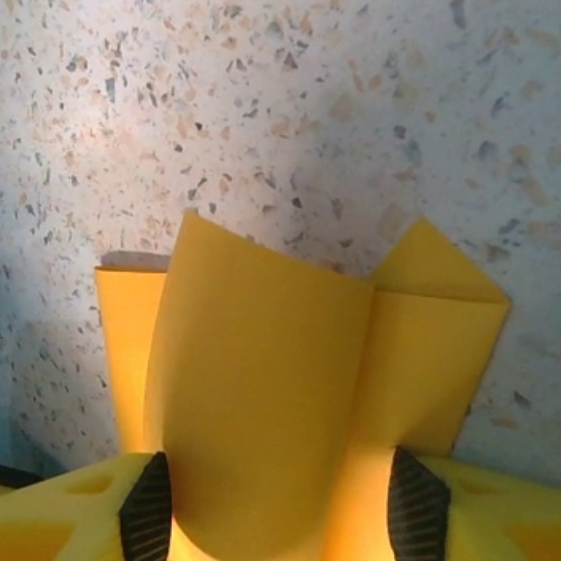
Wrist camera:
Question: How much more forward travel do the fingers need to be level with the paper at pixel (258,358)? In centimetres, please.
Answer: Around 1.2 centimetres to go.

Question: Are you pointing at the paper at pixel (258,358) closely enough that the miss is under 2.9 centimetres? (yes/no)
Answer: yes

